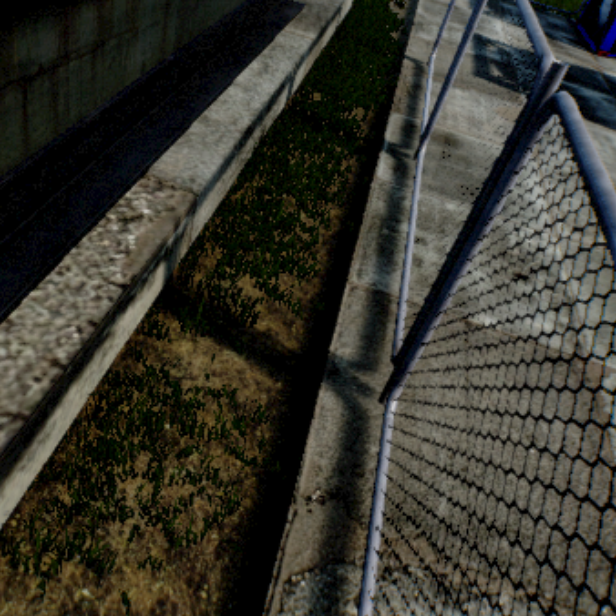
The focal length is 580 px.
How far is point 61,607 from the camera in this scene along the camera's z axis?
2646mm

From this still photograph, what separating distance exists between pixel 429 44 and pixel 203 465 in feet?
31.5

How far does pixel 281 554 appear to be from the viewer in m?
2.92

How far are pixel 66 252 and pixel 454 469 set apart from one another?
2.64 metres

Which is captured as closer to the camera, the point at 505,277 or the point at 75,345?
the point at 75,345

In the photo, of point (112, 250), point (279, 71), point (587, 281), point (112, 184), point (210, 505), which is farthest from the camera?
point (279, 71)

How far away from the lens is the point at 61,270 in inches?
128

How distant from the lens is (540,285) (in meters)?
5.38

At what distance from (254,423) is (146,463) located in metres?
0.71

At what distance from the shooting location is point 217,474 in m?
3.23

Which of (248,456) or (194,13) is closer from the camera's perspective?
(248,456)

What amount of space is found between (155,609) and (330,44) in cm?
884

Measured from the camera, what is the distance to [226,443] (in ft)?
11.5

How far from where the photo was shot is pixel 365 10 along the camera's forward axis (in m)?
11.1

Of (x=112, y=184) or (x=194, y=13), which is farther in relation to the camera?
(x=194, y=13)

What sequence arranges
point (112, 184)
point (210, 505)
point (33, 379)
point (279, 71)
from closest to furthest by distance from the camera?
point (33, 379) < point (210, 505) < point (112, 184) < point (279, 71)

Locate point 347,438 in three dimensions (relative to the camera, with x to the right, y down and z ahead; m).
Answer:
(0.22, 0.77, 3.55)

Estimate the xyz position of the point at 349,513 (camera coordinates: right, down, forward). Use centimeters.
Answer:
(21, 109, 319)

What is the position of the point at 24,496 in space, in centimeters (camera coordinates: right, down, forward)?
(-147, 97, 296)

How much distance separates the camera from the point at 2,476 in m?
2.47

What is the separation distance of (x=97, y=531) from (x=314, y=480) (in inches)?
45.7

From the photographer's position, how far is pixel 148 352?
3.86m

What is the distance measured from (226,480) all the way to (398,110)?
19.5 ft
